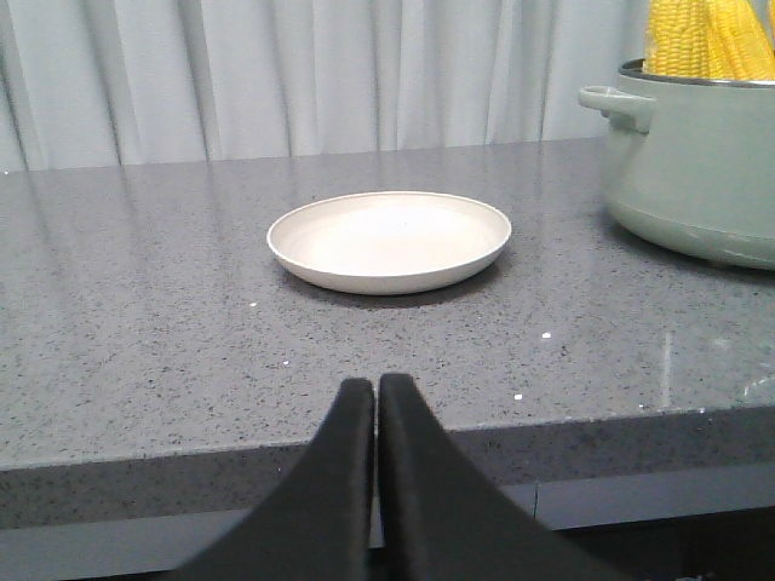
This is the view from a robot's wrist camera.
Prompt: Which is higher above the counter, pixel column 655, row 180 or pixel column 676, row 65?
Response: pixel column 676, row 65

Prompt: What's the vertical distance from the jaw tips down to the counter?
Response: 11.9 cm

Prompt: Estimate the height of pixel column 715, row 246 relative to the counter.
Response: 2.7 cm

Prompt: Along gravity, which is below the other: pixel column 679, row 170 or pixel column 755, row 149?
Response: pixel column 679, row 170

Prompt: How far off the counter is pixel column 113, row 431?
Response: 0.0 cm

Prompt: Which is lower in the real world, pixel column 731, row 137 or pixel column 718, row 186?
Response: pixel column 718, row 186

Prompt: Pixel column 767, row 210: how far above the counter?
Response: 5.9 cm

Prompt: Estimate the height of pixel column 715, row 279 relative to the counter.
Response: 0.0 cm

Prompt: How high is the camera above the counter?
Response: 19.4 cm

